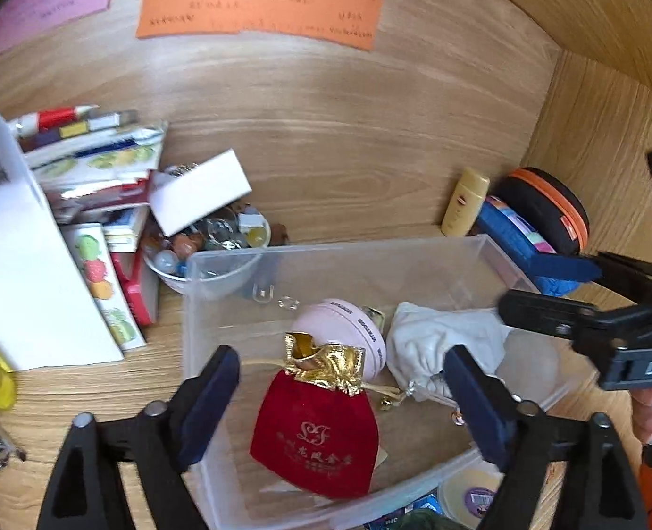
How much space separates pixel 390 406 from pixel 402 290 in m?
0.111

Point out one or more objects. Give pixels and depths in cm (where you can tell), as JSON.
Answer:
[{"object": "pink round case", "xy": [343, 328], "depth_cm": 16.7}, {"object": "red velvet pouch", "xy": [316, 438], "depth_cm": 12.4}, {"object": "clear plastic box", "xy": [229, 485]}, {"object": "yellow tube", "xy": [462, 202], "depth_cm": 34.4}, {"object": "white box", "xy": [199, 197], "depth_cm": 18.4}, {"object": "white cloth bag", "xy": [438, 344], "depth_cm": 16.5}]

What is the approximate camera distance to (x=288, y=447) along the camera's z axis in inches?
5.12

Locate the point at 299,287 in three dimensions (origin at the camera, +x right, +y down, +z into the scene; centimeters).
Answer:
(-2.0, 1.7, 21.9)

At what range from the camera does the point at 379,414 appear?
18.3cm

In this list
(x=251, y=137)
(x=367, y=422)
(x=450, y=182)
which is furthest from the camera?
(x=450, y=182)

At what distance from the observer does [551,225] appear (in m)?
0.292

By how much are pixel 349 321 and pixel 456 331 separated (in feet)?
0.223

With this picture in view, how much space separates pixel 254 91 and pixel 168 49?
0.288 feet

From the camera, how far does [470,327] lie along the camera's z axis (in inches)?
6.57

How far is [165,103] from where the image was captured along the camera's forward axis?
0.187 m

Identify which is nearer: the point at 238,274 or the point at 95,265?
the point at 95,265

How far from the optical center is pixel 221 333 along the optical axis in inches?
8.47

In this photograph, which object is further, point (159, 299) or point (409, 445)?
point (159, 299)

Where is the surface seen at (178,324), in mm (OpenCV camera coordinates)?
(-122, 48, 213)

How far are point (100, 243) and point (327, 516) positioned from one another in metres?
0.178

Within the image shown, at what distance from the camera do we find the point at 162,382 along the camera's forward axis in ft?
0.567

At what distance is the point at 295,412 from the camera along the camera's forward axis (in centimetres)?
12.9
